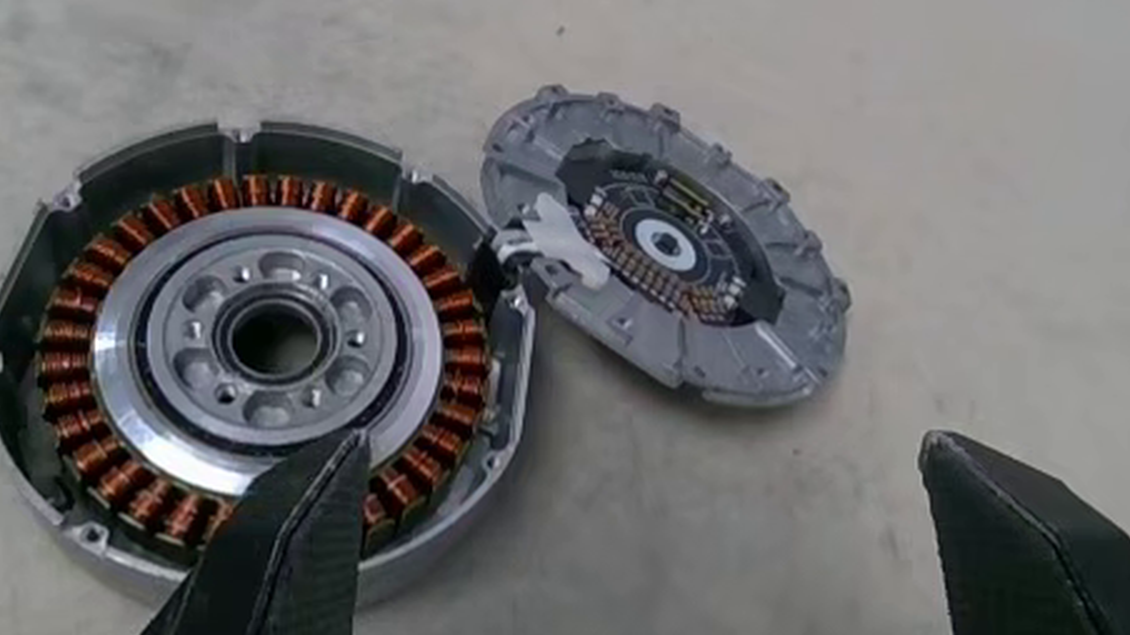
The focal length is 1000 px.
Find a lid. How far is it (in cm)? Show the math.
Location: (666, 251)
Edge pixels: (493, 127), (836, 364)
Apparent size = √((836 - 493)² + (364 - 127)²) = 417 px
Physical size ≈ 8.4 cm
Distance from the camera = focal length · physical size / apparent size = 1000 · 8.4 / 417 = 20.1 cm
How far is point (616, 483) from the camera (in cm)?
18.4
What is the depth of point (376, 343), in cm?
16.6
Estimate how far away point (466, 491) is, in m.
0.164
